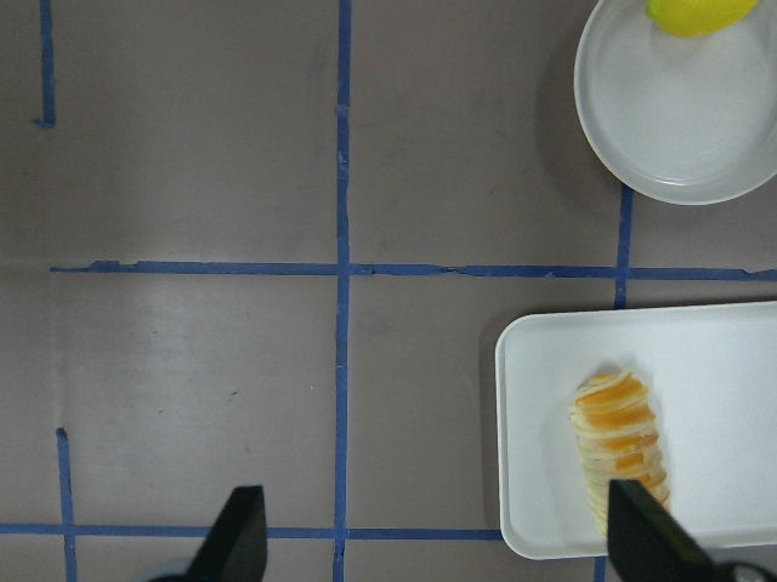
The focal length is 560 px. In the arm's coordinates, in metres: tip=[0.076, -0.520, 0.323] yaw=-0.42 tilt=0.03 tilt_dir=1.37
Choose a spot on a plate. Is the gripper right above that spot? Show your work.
Plate: pixel (705, 360)
Going straight down, the gripper lands at: (409, 333)
Gap right in the image: about 0.258 m
Gap up in the image: about -0.027 m
Image right, in the arm's axes = (cos(yaw), sin(yaw)) = (cos(-0.42), sin(-0.42)) = (0.913, -0.408)
Image up, in the arm's axes = (-sin(yaw), cos(yaw)) = (0.408, 0.913)
Move = gap right * image right + gap up * image up = 0.258 * (0.913, -0.408) + (-0.027) * (0.408, 0.913) = (0.225, -0.130) m
Goal = tip + move = (0.076, -0.520) + (0.225, -0.130) = (0.301, -0.650) m
Distance to move = sqrt(0.225^2 + (-0.130)^2) = 0.260 m
Lined up (within 0.02 m)? 0.260 >= 0.02, so no
